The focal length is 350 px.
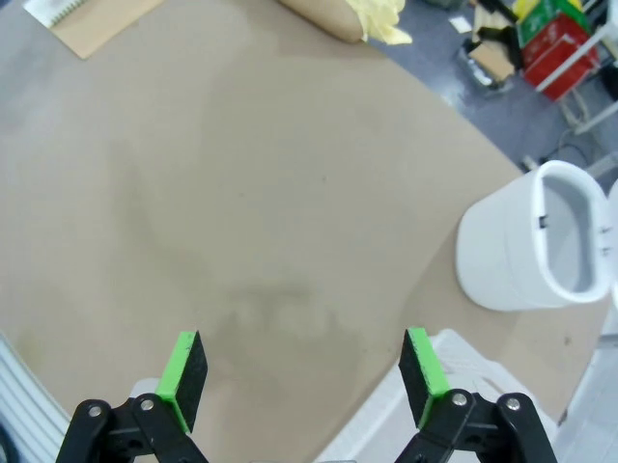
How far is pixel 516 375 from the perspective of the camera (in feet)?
1.19

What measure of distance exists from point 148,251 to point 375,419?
272 mm

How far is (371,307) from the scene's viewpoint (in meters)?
0.36

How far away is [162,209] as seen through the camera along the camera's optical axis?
347 mm

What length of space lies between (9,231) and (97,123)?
0.17 metres

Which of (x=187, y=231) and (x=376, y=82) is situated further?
(x=376, y=82)

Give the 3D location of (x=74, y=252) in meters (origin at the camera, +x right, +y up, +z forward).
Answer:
(-0.255, -0.014, 0.324)

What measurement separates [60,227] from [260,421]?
0.30 meters

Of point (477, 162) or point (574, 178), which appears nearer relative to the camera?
point (574, 178)

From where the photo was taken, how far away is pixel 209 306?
1.100 ft

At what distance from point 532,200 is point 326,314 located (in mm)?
225

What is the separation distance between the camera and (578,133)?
5.460 feet

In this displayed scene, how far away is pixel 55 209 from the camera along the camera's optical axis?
0.33 meters

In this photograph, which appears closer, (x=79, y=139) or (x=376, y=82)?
(x=79, y=139)

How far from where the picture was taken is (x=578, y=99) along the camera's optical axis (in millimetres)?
1725

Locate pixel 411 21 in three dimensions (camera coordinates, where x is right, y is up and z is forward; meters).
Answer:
(0.579, 1.225, 1.653)

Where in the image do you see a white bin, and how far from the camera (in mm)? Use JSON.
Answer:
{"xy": [512, 251], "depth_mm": 281}

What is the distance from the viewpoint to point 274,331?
339 mm
